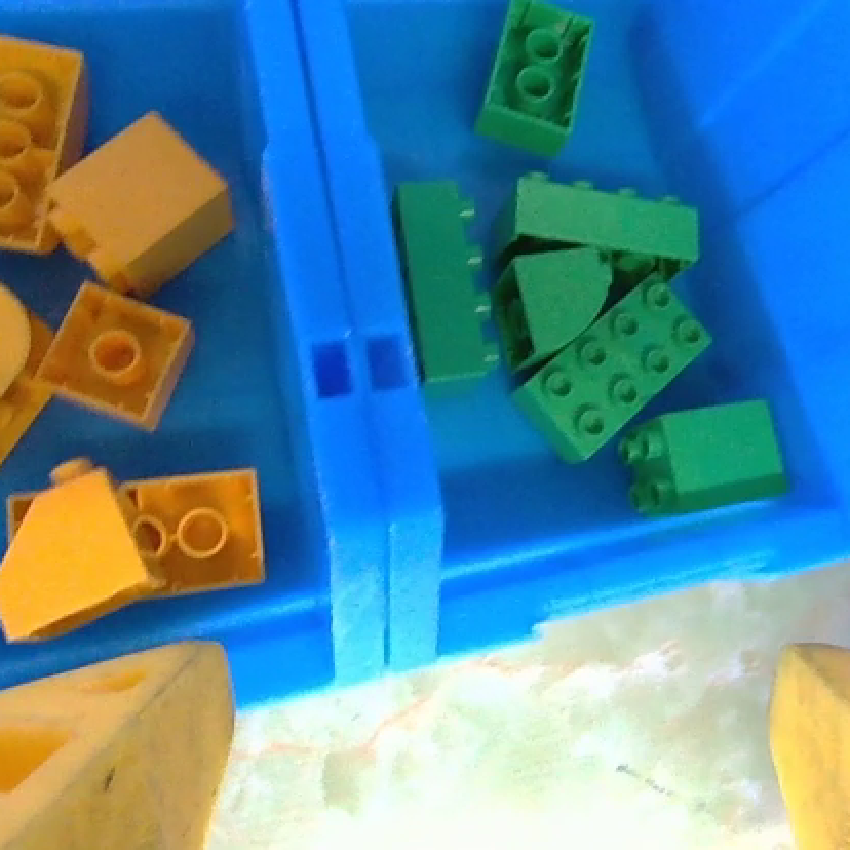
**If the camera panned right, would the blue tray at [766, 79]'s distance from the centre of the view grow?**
no

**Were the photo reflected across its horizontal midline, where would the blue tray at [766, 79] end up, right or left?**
right

